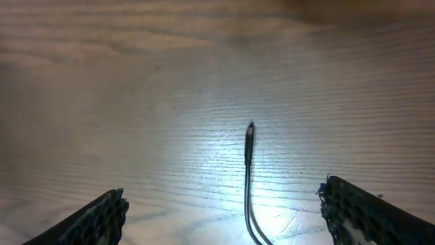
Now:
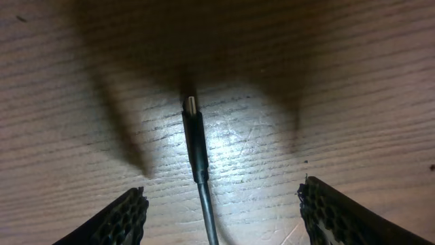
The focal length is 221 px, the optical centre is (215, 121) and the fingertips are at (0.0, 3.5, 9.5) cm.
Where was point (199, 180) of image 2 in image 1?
[247, 170]
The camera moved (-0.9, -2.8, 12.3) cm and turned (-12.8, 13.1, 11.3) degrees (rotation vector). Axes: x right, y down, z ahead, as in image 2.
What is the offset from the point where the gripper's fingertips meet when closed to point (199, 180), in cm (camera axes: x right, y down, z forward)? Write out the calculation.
In image 1: (247, 170)
Lens distortion: small
With the camera's turn undone = (247, 170) rotated by (12.8, -13.1, -11.3) degrees = (200, 118)
Parallax in y = 118 - 180 = -62 px
Pixels from centre = 118 - 121 = -3 px
Depth = (focal length × move down - pixels from centre × move ahead) / parallax = (221 × (-2.8) - (-3) × 12.3) / (-62) = (-618.8 - (-36.9)) / (-62) = -581.9 / (-62) = 9.4 cm
Right of the camera = (x - centre x) × depth / focal length = (199 - 215) × 9.4 / 221 = -0.7 cm
Down from the camera = (y - centre y) × depth / focal length = (180 - 121) × 9.4 / 221 = 2.5 cm
From the fingertips = (right, down, depth) - fingertips = (-0.7, 2.5, 9.4) - (0.0, 3.5, 9.5) = (-0.7, -1.0, -0.1) cm
Between the fingers? yes
